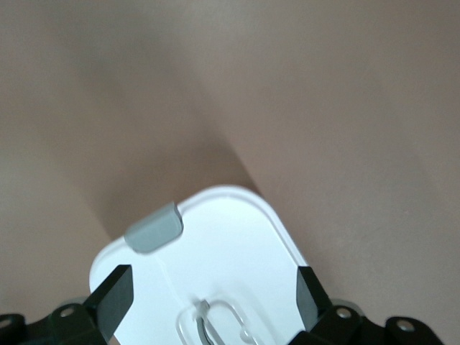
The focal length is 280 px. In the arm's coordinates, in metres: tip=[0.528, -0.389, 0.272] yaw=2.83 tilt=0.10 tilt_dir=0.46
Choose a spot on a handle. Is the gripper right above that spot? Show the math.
Handle: at (203, 330)
Where the gripper would land: (230, 218)
Gap right in the picture: about -0.032 m
Gap up in the picture: about -0.126 m
Picture right, in the arm's axes = (cos(yaw), sin(yaw)) = (cos(2.83), sin(2.83)) = (-0.952, 0.307)
Picture up, in the arm's axes = (-sin(yaw), cos(yaw)) = (-0.307, -0.952)
Move = gap right * picture right + gap up * picture up = -0.032 * (-0.952, 0.307) + (-0.126) * (-0.307, -0.952) = (0.069, 0.110) m
New position = tip + move = (0.528, -0.389) + (0.069, 0.110) = (0.597, -0.279) m
Length of the move = sqrt(0.069^2 + 0.110^2) = 0.130 m
Lined up (within 0.02 m)? 0.130 >= 0.02, so no
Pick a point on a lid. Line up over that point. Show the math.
Lid: at (237, 245)
Where the gripper would land: (230, 218)
Gap right in the picture: about 0.007 m
Gap up in the picture: about -0.029 m
Picture right, in the arm's axes = (cos(yaw), sin(yaw)) = (cos(2.83), sin(2.83)) = (-0.952, 0.307)
Picture up, in the arm's axes = (-sin(yaw), cos(yaw)) = (-0.307, -0.952)
Move = gap right * picture right + gap up * picture up = 0.007 * (-0.952, 0.307) + (-0.029) * (-0.307, -0.952) = (0.002, 0.030) m
New position = tip + move = (0.528, -0.389) + (0.002, 0.030) = (0.530, -0.359) m
Length of the move = sqrt(0.002^2 + 0.030^2) = 0.030 m
Lined up before moving (within 0.02 m)? 0.030 >= 0.02, so no
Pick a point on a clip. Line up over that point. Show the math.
Clip: at (153, 228)
Where the gripper would land: (230, 218)
Gap right in the picture: about -0.079 m
Gap up in the picture: about -0.010 m
Picture right, in the arm's axes = (cos(yaw), sin(yaw)) = (cos(2.83), sin(2.83)) = (-0.952, 0.307)
Picture up, in the arm's axes = (-sin(yaw), cos(yaw)) = (-0.307, -0.952)
Move = gap right * picture right + gap up * picture up = -0.079 * (-0.952, 0.307) + (-0.010) * (-0.307, -0.952) = (0.078, -0.015) m
New position = tip + move = (0.528, -0.389) + (0.078, -0.015) = (0.606, -0.404) m
Length of the move = sqrt(0.078^2 + (-0.015)^2) = 0.079 m
Lined up before moving (within 0.02 m)? 0.079 >= 0.02, so no
